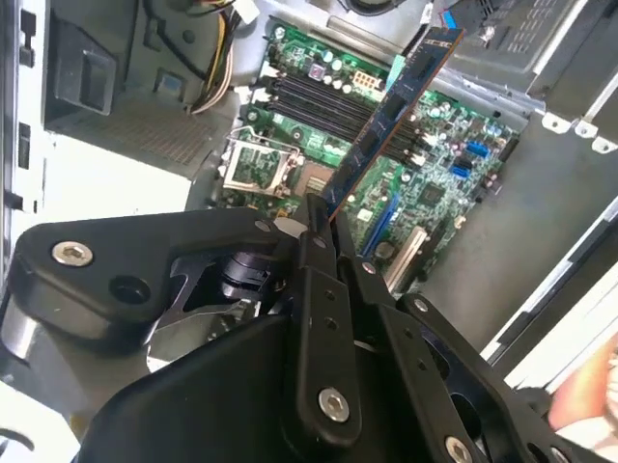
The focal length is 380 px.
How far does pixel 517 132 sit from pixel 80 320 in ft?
1.267

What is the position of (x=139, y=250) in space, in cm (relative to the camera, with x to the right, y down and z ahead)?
(-3.5, 0.4, 7.9)

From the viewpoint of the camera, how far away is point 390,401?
7.5 cm

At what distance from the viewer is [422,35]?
30.9 cm

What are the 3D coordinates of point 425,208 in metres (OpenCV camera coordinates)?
(0.120, -0.023, 0.390)

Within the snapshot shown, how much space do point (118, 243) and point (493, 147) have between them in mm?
360

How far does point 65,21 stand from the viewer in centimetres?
18.4

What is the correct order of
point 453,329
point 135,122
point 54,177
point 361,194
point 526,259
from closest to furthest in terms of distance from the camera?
point 453,329, point 54,177, point 135,122, point 526,259, point 361,194

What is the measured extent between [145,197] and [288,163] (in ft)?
0.526

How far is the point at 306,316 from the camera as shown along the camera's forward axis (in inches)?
3.16

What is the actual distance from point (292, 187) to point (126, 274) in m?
0.308

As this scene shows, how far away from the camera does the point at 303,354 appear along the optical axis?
7.0cm

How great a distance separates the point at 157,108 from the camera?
309 mm

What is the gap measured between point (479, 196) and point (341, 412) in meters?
0.361

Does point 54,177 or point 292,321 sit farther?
point 54,177

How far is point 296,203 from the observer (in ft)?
1.267

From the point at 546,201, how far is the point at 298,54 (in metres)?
0.234

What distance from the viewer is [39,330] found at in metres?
0.065

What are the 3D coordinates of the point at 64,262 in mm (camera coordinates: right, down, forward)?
(-44, 6, 67)

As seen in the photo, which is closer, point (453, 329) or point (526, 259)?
point (453, 329)

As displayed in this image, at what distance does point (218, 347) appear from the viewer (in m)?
0.072

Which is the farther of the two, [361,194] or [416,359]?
[361,194]

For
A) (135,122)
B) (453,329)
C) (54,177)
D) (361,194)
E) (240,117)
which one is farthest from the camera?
(361,194)
